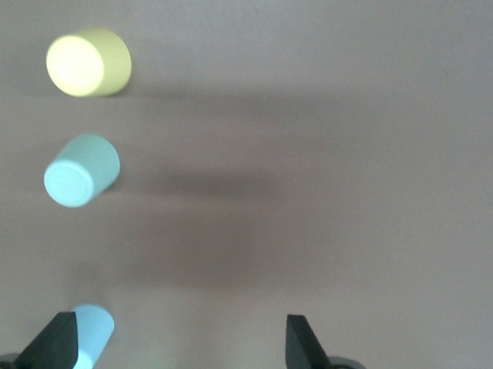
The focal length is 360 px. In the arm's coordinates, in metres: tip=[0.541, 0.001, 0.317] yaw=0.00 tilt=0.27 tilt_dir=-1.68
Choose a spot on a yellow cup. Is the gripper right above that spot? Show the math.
Yellow cup: pixel (89, 61)
Spot straight below the gripper: (204, 148)
Error right in the picture ~ -0.107 m
Error up in the picture ~ 0.109 m
Picture right, in the arm's axes = (cos(yaw), sin(yaw)) = (cos(0.00), sin(0.00)) = (1.000, 0.000)
Picture up, in the arm's axes = (-sin(yaw), cos(yaw)) = (0.000, 1.000)
Move = error right * picture right + error up * picture up = -0.107 * (1.000, 0.000) + 0.109 * (0.000, 1.000) = (-0.107, 0.109) m
Target = tip + move = (0.541, 0.001) + (-0.107, 0.109) = (0.434, 0.110) m
Length of the move = sqrt((-0.107)**2 + 0.109**2) = 0.153 m
Lined up (within 0.02 m)? 0.153 >= 0.02, so no
